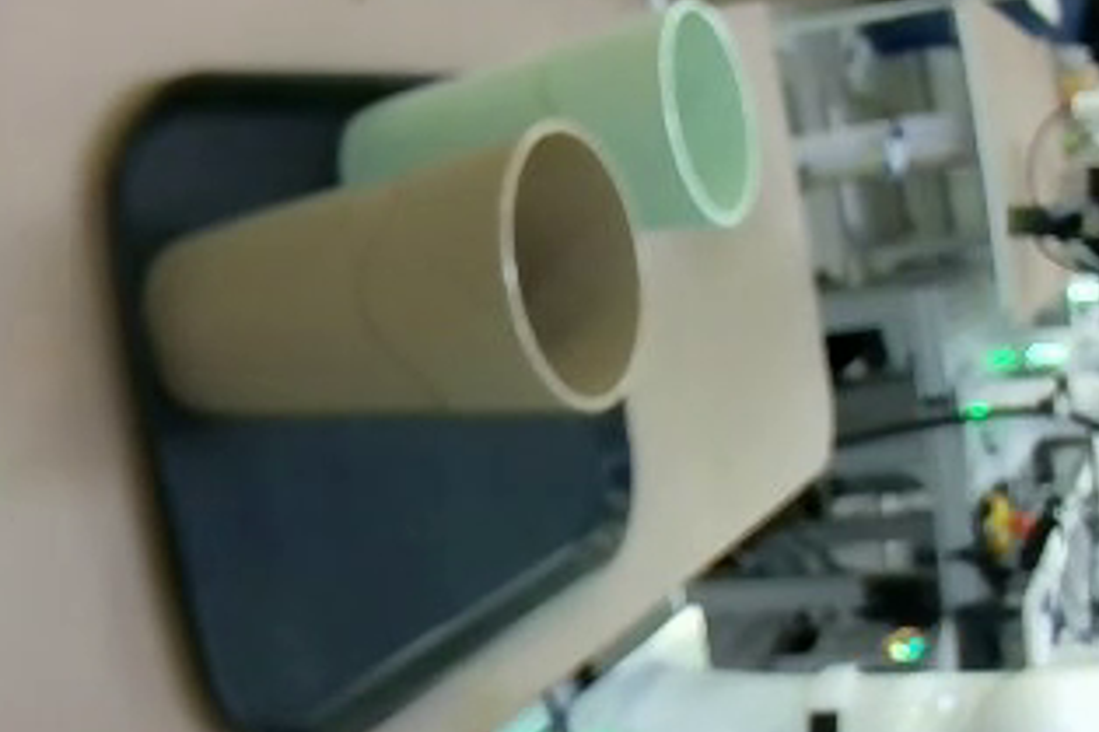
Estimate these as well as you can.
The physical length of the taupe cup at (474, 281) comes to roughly seventeen centimetres.
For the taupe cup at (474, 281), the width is seven centimetres.
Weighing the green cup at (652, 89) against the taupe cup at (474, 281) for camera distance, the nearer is the taupe cup.
